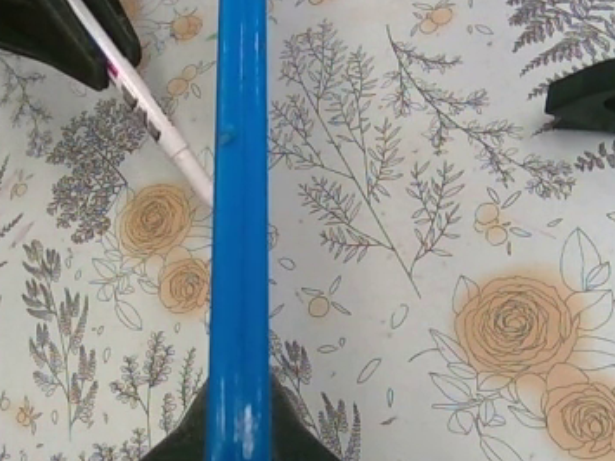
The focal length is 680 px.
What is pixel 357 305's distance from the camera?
27.8cm

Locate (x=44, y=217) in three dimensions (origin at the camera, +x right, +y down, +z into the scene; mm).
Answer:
(-138, -7, 349)

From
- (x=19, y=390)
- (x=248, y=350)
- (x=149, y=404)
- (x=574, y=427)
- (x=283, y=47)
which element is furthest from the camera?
(x=283, y=47)

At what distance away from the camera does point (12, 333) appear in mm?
323

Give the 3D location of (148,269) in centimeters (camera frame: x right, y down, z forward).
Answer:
(-7.5, 1.8, 31.5)

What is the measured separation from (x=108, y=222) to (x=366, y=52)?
0.149 m

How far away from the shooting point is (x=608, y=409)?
23.5 centimetres

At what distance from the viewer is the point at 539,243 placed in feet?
0.879

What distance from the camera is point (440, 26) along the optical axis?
12.88 inches

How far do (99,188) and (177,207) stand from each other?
50 mm

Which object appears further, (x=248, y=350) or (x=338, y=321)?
(x=338, y=321)

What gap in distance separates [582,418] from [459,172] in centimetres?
10.9

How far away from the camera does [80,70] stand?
0.841ft

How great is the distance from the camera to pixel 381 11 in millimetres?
342

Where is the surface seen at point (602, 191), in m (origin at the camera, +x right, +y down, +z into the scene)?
(0.111, -0.014, 0.270)

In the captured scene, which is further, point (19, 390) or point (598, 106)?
point (19, 390)

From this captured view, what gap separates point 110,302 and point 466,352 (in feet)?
0.536

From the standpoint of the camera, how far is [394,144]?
0.306 metres

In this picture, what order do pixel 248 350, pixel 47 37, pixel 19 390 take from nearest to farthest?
pixel 248 350, pixel 47 37, pixel 19 390

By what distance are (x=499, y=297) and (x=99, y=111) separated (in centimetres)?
23.3

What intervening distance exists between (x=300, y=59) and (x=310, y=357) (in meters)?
0.151

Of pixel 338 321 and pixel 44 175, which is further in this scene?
pixel 44 175

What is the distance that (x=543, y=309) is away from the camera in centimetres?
25.6
